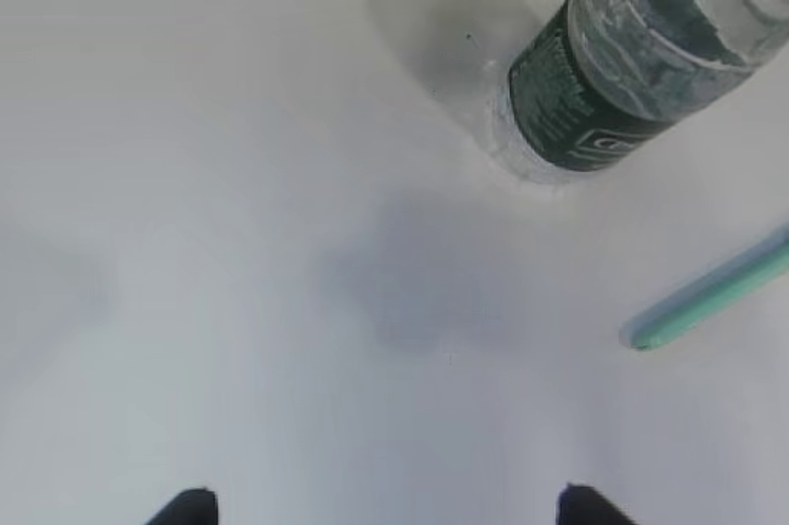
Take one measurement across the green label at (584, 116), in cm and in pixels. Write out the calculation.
True size ≈ 5.4 cm
Opposite edges: (526, 49), (621, 158)
Size in pixels = √((621 − 526)² + (158 − 49)²) = 145 px
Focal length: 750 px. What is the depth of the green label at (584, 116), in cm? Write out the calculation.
Depth = focal length × true size / size in pixels = 750 × 5.4 / 145 = 27.9 cm
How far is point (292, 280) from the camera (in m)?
0.30
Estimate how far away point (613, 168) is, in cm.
33.7
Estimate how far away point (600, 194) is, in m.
0.34
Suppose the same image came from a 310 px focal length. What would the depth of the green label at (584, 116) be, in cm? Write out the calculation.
Depth = focal length × true size / size in pixels = 310 × 5.4 / 145 = 11.5 cm
